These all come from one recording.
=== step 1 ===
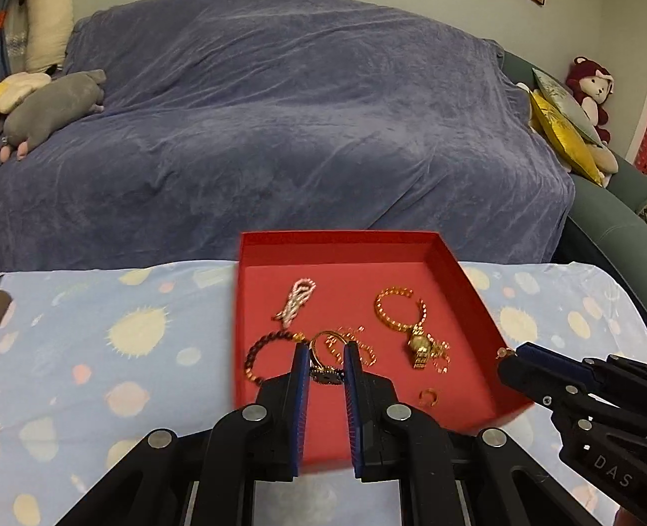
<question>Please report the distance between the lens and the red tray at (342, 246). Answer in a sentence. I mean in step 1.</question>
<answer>It's roughly 35.8 cm from the lens.</answer>
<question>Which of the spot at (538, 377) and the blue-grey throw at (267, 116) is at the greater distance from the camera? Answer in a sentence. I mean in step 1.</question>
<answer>The blue-grey throw at (267, 116) is farther.</answer>
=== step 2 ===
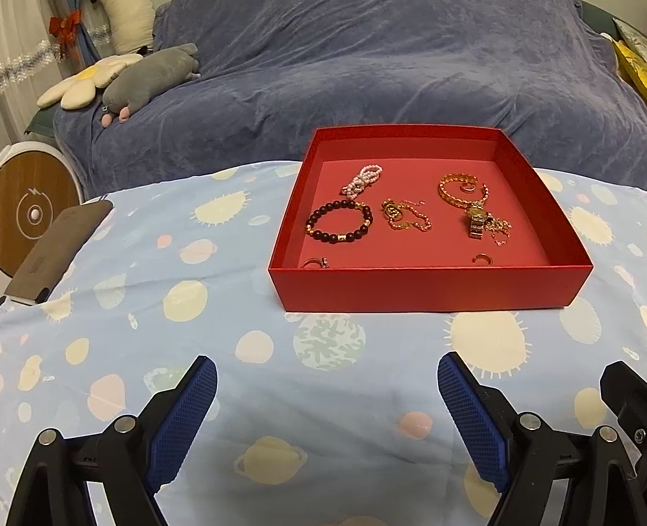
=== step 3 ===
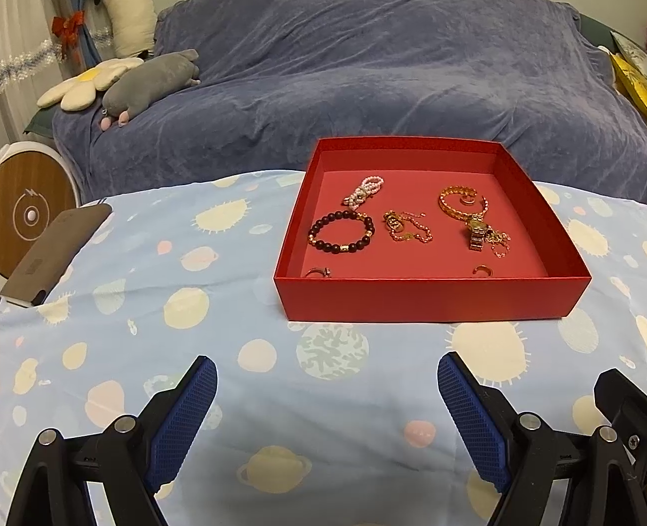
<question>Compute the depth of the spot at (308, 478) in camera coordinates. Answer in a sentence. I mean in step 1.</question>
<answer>I'd estimate 19.1 cm.</answer>
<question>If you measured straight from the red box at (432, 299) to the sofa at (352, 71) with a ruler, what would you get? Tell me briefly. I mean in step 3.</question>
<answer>Close to 90.3 cm.</answer>
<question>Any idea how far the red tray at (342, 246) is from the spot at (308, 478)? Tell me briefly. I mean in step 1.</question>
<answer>Somewhere around 24.7 cm.</answer>
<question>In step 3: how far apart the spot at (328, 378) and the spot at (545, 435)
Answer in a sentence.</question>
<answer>They're about 15.6 cm apart.</answer>
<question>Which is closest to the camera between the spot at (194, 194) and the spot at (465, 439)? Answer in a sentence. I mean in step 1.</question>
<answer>That would be the spot at (465, 439).</answer>
